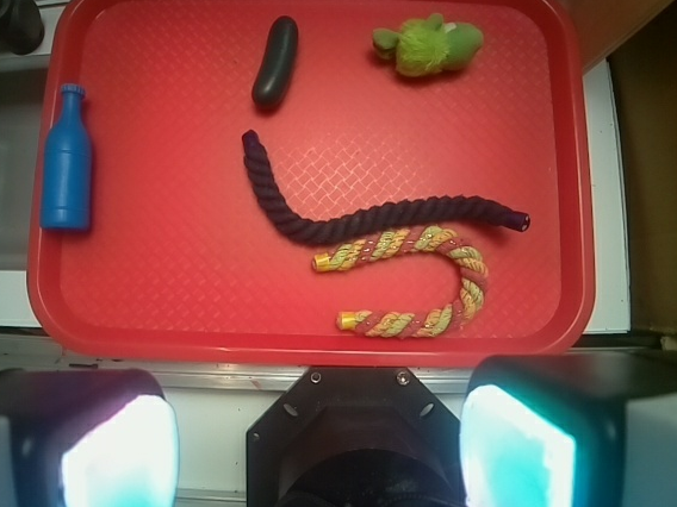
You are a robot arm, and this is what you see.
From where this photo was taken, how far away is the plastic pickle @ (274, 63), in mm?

Roughly 282 mm from the viewpoint.

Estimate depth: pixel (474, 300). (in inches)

Roughly 11.3 in from the viewpoint.

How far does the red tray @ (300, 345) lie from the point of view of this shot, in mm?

274 mm.

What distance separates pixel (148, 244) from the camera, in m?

0.283 m from the camera.

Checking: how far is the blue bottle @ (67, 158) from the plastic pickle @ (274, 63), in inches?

Approximately 6.5 in.

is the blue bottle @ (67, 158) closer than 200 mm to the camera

No

